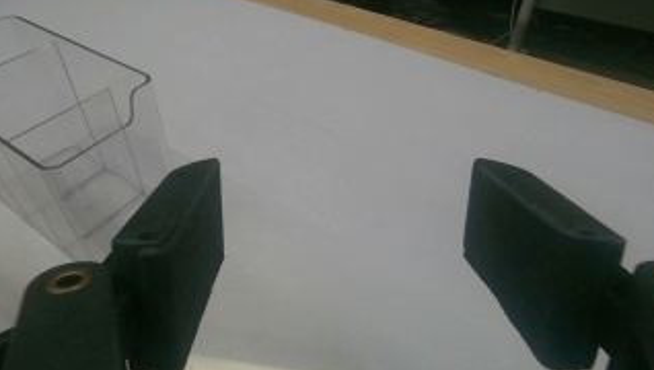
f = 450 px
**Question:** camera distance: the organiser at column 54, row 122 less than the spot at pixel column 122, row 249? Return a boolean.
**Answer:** false

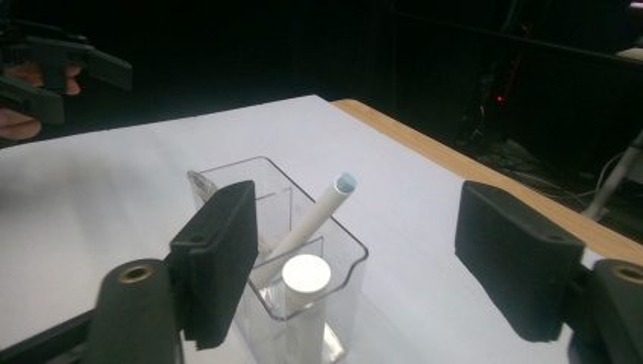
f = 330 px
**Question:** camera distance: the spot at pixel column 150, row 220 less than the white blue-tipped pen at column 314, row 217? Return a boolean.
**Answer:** false

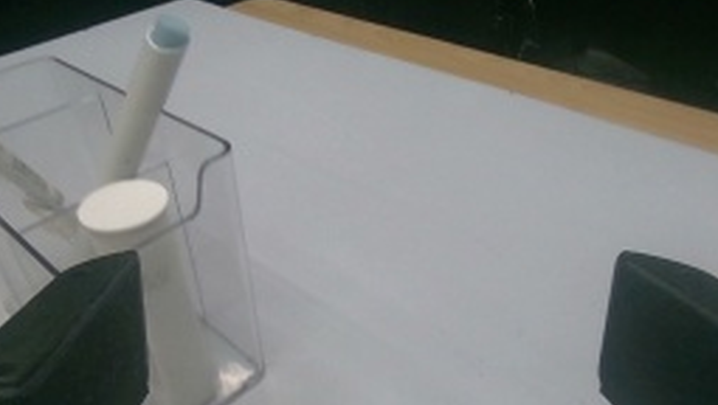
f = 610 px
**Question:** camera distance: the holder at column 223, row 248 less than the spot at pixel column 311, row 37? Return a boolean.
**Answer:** true

